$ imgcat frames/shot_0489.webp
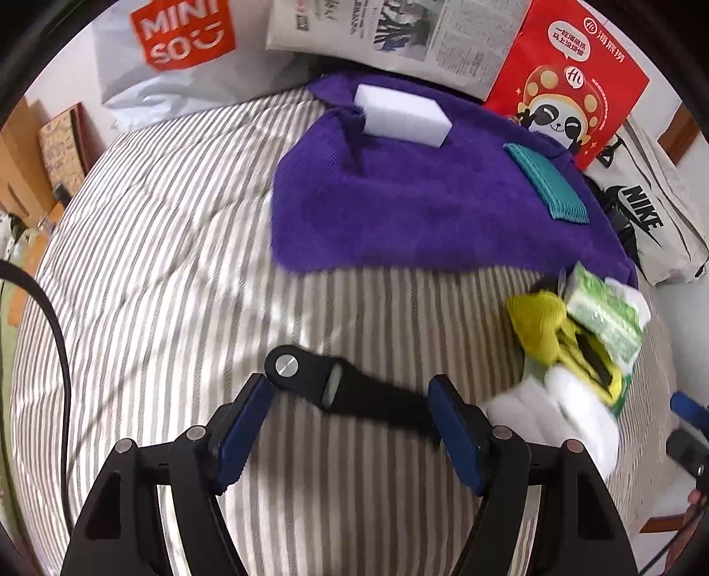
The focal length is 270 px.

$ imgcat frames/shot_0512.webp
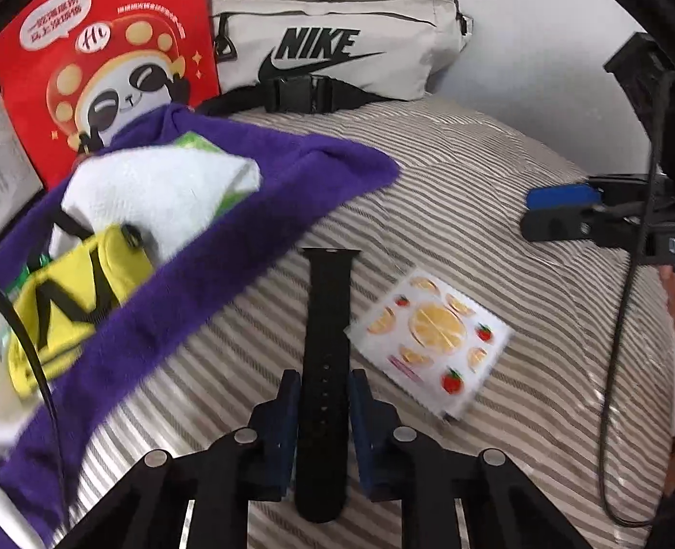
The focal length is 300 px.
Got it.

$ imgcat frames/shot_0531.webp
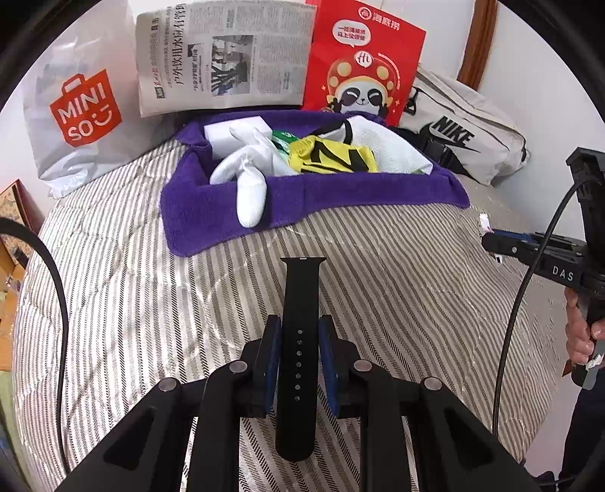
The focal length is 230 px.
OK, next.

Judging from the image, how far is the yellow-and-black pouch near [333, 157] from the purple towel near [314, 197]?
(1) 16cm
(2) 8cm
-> 2
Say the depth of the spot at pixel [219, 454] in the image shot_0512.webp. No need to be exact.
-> 6cm
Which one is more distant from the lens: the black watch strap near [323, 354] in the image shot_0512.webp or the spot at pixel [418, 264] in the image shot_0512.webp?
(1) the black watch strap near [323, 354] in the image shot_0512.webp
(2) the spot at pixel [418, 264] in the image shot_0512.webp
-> 2
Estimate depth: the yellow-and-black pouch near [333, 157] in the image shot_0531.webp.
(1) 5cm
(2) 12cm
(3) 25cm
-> 3
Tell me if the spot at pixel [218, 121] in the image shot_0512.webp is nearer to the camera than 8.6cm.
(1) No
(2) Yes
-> 1
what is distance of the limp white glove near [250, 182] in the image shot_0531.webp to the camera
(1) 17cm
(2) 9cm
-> 1
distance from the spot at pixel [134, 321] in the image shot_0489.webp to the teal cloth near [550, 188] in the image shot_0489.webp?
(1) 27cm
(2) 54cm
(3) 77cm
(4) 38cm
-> 4
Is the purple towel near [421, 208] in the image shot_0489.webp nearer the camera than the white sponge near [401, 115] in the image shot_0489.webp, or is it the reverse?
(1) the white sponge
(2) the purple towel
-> 2
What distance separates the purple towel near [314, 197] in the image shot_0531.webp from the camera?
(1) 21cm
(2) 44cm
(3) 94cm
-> 1
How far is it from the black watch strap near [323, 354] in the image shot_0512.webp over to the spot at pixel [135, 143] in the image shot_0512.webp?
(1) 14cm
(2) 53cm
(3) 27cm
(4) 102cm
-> 3
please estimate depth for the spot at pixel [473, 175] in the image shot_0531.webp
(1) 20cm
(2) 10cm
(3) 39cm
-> 3
